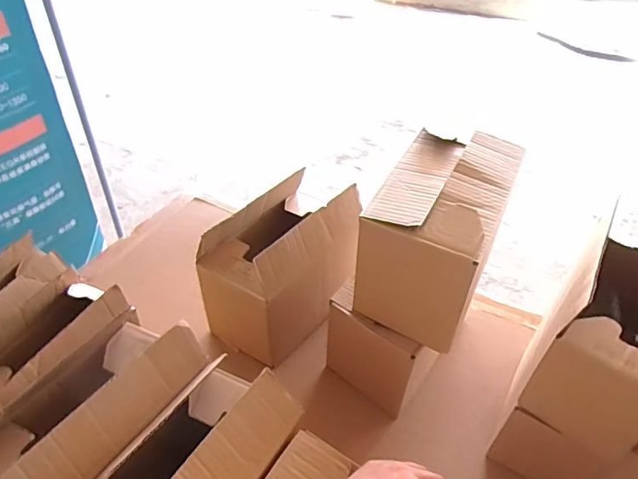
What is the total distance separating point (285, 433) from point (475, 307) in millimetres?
473

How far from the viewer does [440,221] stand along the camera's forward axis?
51.7cm

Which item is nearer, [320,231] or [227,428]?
[227,428]

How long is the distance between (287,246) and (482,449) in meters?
0.384

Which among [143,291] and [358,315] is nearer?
[358,315]

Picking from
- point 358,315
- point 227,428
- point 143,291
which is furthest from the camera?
point 143,291

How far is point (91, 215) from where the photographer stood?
1.190m

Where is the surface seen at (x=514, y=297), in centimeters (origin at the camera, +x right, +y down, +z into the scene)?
(83.6, 25.4, 213.1)

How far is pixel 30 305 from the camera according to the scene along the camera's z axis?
0.590 metres

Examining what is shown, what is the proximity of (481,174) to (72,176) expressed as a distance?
36.48 inches

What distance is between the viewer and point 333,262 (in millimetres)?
717

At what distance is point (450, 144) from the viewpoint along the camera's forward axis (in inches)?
24.99

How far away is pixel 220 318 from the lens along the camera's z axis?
755mm

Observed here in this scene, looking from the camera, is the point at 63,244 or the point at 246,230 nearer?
the point at 246,230

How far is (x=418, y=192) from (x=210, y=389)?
32.4 centimetres

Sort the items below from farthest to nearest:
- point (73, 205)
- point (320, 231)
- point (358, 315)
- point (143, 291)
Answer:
1. point (73, 205)
2. point (143, 291)
3. point (320, 231)
4. point (358, 315)

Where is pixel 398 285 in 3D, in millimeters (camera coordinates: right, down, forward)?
(90, 54, 560)

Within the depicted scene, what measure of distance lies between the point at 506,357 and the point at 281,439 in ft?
1.427

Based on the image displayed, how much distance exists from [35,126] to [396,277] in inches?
33.76

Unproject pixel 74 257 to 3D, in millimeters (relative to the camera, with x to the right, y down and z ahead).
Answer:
(-620, 46, 1178)

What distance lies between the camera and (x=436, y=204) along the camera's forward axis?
1.761ft

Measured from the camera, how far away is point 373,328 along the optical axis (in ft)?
2.042

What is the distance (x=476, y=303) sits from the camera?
0.856 m
